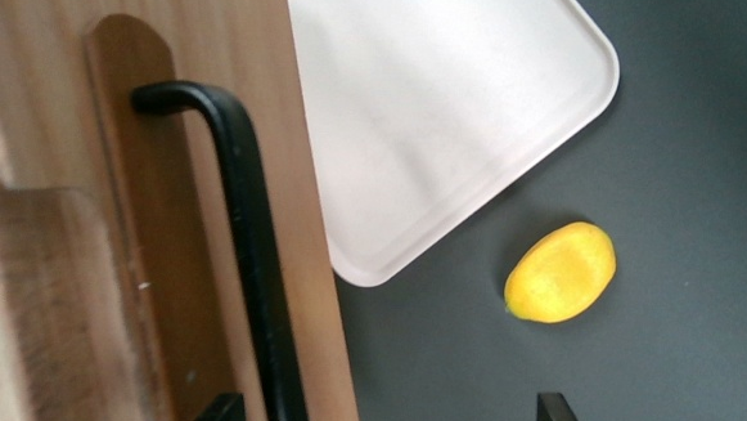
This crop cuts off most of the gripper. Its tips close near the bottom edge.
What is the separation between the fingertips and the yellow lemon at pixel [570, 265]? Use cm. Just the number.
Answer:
21.1
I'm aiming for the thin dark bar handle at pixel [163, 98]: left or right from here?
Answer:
left
